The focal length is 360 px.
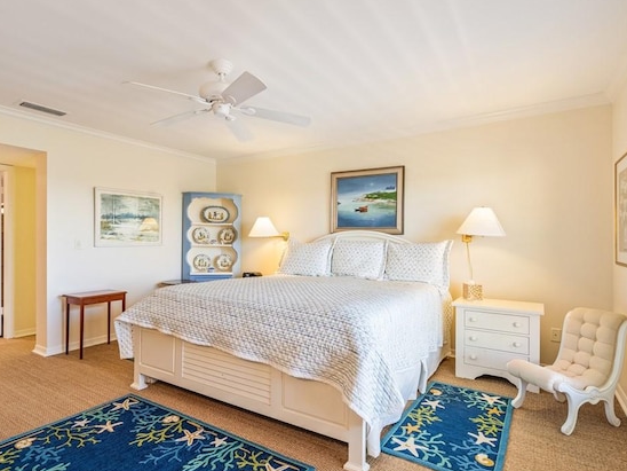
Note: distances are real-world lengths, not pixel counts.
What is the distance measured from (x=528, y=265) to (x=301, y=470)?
284cm

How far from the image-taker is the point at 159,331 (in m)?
2.87

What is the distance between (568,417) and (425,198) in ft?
7.74

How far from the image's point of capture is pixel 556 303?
3423 mm

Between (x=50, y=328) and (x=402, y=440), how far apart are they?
12.3 feet

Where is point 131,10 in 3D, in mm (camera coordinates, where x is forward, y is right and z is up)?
(1997, -1013, 1243)

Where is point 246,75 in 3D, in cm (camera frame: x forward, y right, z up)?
(213, -40, 94)

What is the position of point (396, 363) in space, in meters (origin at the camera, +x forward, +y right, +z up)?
(2.32, 0.53, -0.82)

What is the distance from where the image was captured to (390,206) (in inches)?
168

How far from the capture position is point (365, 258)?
3.90m

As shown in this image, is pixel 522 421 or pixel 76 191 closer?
pixel 522 421

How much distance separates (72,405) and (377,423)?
2261 millimetres

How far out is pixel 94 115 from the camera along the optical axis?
12.0 ft

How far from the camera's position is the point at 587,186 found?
3292 millimetres

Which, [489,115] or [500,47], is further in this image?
[489,115]

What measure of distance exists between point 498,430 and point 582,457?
0.44 metres

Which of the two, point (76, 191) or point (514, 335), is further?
point (76, 191)

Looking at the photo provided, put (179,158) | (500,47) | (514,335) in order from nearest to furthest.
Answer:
(500,47) → (514,335) → (179,158)

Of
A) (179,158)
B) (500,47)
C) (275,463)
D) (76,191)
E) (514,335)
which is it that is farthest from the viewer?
(179,158)

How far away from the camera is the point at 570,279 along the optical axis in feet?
11.0

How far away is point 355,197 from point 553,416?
2837 mm

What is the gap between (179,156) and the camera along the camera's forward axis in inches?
207

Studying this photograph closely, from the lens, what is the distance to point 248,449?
2.12m
